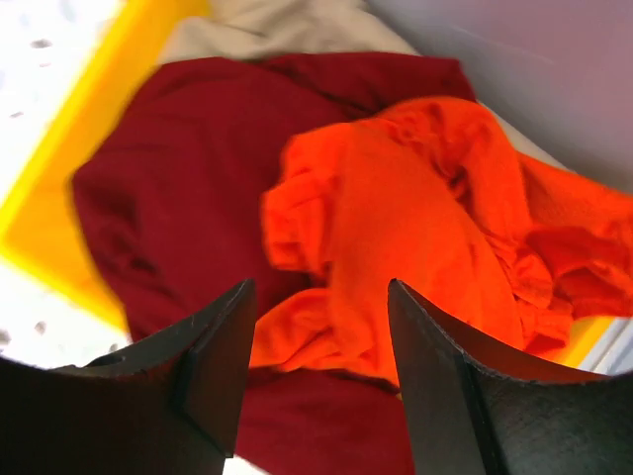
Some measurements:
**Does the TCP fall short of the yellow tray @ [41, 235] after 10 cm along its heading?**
no

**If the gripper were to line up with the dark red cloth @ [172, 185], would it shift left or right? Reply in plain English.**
For alignment with the dark red cloth @ [172, 185], the direction of travel is left.

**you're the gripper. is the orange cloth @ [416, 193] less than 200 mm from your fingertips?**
yes

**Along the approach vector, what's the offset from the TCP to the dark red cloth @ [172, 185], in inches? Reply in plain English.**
To be level with the dark red cloth @ [172, 185], the gripper must still advance 3.2 in.

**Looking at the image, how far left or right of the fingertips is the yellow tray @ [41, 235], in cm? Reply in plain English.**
Measured left/right from the fingertips, the yellow tray @ [41, 235] sits 18.0 cm to the left.

